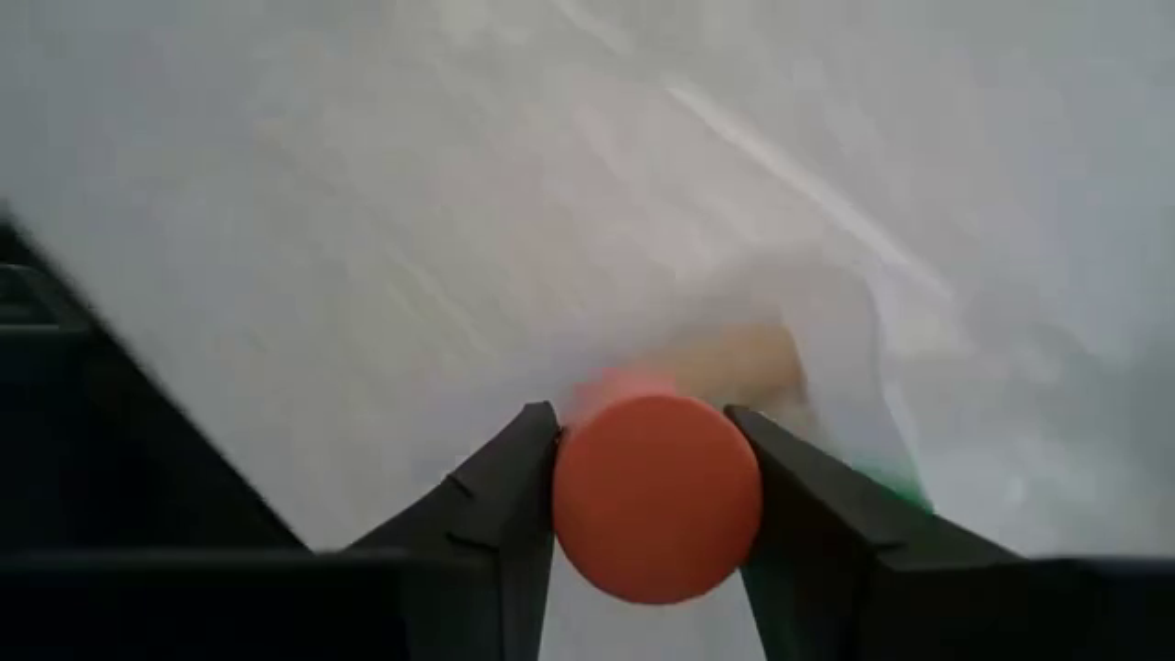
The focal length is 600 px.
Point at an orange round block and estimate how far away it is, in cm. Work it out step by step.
Pixel: (654, 492)
Opposite edges: (560, 445), (748, 548)
Size in pixels = sqrt((748 - 560)^2 + (548 - 445)^2) = 214 px
Real size ≈ 2.9 cm
Depth = focal length * real size / size in pixels = 600 * 2.9 / 214 = 8.1 cm
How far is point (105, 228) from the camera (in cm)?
28.3
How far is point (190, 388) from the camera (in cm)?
27.0
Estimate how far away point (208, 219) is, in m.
0.276
